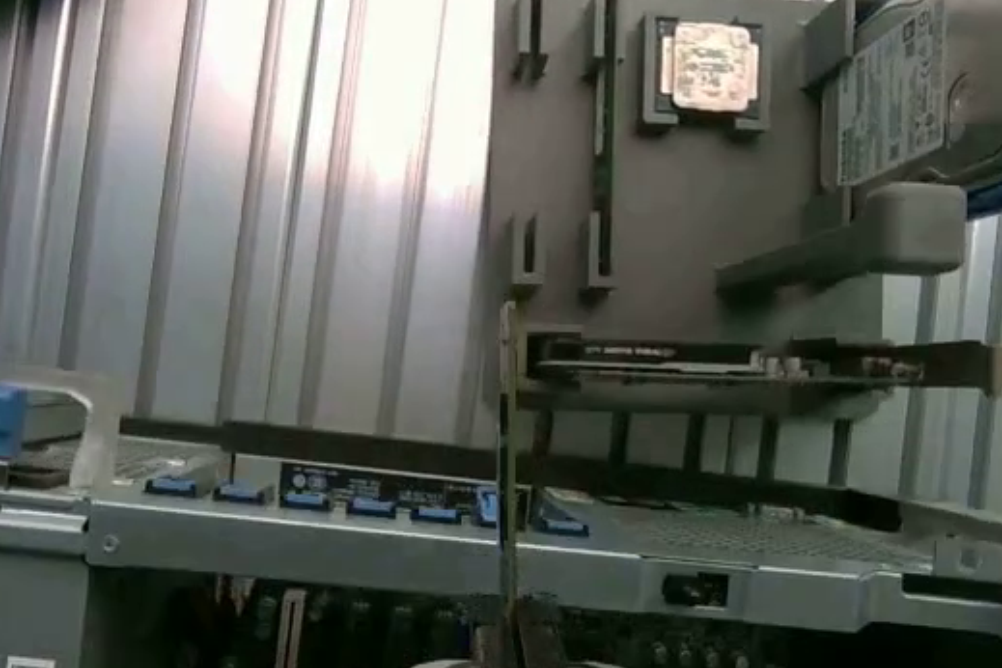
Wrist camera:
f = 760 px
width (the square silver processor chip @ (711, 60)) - 5 centimetres
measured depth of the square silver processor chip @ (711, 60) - 37 centimetres
